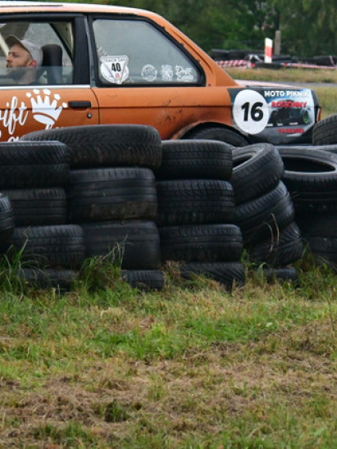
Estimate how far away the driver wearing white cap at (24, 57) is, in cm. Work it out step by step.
Edge pixels: (24, 39), (24, 84)
True size ≈ 33.4 cm
Size in pixels = 84 - 39 = 45 px
Focal length ≈ 2140 px
Distance = focal length · true size / size in pixels = 2140 · 33.4 / 45 = 1588.4 cm
